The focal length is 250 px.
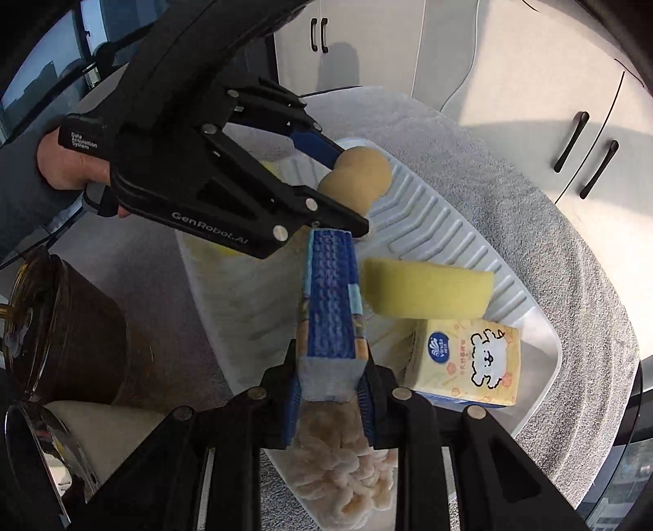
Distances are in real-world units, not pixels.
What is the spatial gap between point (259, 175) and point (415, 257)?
13.4 centimetres

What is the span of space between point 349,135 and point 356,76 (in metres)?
0.461

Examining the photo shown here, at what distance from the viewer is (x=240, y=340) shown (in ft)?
0.514

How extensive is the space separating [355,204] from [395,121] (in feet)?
0.854

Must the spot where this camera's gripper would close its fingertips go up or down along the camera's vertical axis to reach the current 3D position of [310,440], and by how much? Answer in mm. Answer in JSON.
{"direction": "down", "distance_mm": 38}

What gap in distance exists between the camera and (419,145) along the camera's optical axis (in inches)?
10.63

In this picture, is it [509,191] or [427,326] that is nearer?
[427,326]

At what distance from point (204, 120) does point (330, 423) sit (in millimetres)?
151

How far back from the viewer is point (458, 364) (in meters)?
0.122

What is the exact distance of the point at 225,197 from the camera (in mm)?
89

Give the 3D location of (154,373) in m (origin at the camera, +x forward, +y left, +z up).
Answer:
(0.146, 0.130, -0.068)

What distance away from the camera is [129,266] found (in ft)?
0.626

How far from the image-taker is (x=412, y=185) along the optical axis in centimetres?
19.5

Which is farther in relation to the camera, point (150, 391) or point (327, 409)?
point (150, 391)

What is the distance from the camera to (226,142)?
0.298 feet

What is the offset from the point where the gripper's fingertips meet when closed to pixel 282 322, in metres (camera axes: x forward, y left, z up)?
(0.036, 0.031, 0.010)

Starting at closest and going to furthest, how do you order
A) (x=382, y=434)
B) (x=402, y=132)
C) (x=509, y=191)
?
(x=382, y=434) → (x=509, y=191) → (x=402, y=132)

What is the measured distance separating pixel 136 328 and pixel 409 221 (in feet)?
0.830

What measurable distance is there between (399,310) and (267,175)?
8.7 centimetres

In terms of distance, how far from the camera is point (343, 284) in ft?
0.343

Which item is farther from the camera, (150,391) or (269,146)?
(269,146)

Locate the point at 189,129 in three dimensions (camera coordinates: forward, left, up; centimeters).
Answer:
(7.7, 5.7, 6.3)

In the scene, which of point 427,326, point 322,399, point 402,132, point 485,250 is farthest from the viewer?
point 402,132

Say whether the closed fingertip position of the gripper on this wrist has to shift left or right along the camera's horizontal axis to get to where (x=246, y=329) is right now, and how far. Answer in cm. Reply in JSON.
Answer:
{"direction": "left", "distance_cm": 5.6}

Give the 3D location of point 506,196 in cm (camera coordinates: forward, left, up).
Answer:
(23.1, -21.6, 10.4)

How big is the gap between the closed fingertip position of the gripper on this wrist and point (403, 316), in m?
0.043

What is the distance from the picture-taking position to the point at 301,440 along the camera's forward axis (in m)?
0.104
